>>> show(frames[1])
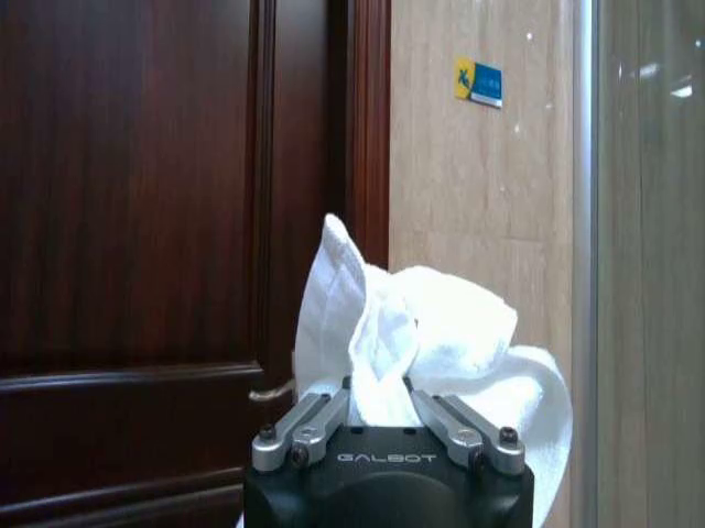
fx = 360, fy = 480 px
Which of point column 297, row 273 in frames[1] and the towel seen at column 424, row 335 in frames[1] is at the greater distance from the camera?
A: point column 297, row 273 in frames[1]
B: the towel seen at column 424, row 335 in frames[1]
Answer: A
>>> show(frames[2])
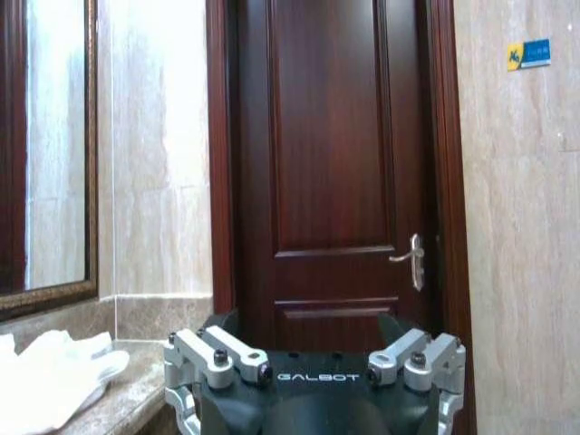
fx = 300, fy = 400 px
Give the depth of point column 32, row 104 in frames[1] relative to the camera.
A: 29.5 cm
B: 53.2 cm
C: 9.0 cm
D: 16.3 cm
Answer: B
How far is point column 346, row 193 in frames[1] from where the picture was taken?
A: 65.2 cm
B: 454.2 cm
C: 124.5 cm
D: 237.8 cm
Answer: A
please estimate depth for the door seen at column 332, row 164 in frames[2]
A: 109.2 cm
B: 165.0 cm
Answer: A
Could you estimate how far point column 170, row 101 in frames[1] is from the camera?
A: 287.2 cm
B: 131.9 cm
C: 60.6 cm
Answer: C
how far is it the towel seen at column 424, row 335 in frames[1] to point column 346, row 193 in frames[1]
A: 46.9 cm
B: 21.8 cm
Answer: A
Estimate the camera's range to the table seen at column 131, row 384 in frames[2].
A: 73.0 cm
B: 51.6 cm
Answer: A
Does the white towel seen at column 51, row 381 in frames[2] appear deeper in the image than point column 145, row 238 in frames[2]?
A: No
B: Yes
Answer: A
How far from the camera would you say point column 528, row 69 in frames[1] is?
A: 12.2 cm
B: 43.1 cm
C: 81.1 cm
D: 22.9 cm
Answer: C
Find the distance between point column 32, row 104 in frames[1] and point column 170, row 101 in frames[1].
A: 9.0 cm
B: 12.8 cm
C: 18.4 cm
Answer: C
